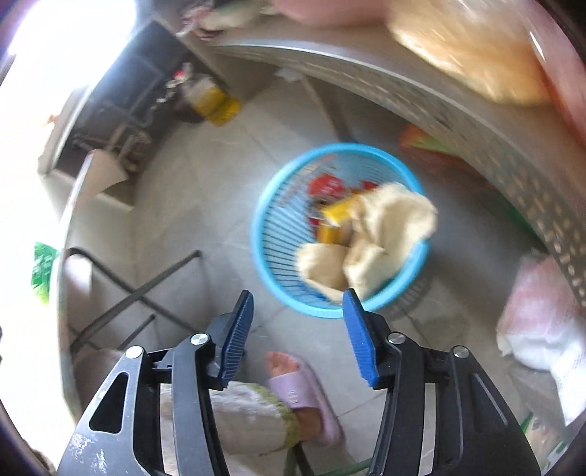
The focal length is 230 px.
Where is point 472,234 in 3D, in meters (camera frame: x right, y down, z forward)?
(0.373, -0.014, 0.381)

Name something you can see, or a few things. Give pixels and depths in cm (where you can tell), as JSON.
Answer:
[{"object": "lilac slipper", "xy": [304, 392], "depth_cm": 42.1}, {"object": "blue trash basket", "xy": [271, 256], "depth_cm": 36.5}, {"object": "perforated metal shelf", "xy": [476, 121]}, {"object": "tiled floor", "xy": [190, 205], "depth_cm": 82.5}]

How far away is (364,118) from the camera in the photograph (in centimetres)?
58.9

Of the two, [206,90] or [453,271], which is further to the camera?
[206,90]

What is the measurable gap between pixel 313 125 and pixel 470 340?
747 millimetres

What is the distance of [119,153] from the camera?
111.0 cm

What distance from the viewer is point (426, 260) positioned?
41.4 cm

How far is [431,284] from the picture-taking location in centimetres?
39.5

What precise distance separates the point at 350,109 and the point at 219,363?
75.5cm

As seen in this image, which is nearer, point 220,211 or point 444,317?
point 444,317

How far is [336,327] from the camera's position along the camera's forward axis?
45.6cm

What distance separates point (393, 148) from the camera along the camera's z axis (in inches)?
20.60

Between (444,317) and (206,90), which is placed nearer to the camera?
(444,317)

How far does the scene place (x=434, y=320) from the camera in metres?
0.37

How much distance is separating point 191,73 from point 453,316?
1194mm

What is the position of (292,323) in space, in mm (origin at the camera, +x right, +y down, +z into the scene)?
(-19, 193, 501)

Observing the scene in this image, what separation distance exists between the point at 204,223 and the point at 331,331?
1.862 feet

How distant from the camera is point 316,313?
0.28 metres
